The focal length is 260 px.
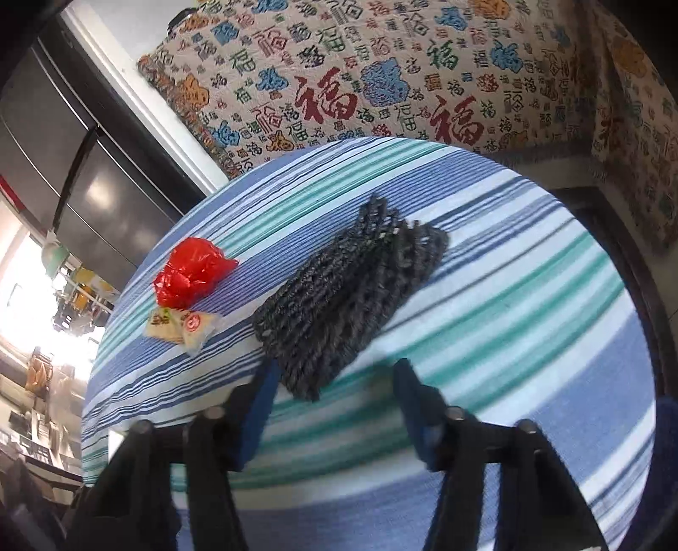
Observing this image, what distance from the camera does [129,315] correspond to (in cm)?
28.3

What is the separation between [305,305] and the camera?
13.7cm

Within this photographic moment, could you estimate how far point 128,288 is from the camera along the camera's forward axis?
34.2 centimetres

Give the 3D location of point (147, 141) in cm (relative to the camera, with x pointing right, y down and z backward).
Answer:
(-41.2, -32.8, -38.6)

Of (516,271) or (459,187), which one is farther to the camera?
(459,187)

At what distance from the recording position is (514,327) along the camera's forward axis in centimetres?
10.3

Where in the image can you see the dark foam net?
[346,296]

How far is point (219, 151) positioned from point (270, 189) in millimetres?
350

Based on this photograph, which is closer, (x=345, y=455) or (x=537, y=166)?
(x=345, y=455)

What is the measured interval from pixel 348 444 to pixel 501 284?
11.2 cm

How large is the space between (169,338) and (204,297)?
49 mm

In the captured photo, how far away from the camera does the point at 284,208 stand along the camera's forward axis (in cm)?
24.1

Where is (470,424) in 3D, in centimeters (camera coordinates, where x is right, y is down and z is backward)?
(4.2, 4.2, -6.6)

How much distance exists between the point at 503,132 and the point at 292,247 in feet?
1.770

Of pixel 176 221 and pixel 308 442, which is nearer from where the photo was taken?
pixel 308 442

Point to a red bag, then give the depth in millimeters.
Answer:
(190, 271), 185 millimeters

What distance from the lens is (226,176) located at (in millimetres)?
556

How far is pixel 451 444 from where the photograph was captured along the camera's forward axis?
0.064 m

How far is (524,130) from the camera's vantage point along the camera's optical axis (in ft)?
1.227
